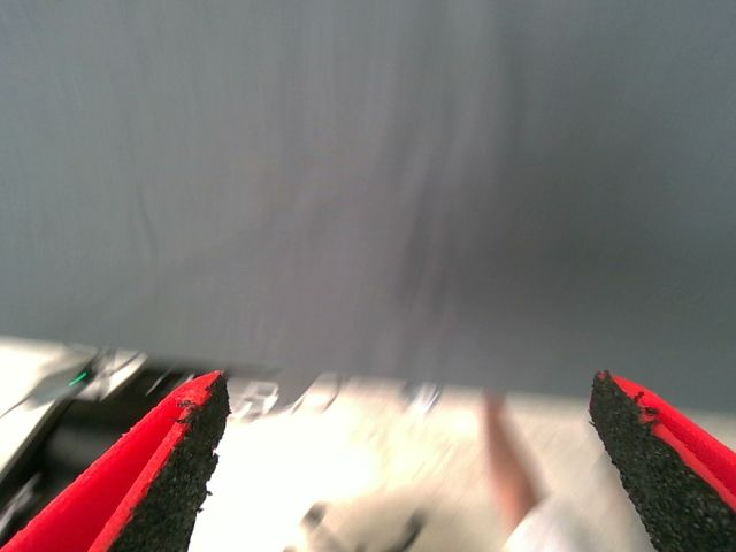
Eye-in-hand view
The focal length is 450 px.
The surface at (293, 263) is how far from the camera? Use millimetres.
239
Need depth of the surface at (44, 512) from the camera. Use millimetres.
61
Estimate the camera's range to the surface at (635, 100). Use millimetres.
190
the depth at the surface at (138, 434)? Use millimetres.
74
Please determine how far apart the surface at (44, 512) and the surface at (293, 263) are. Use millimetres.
183
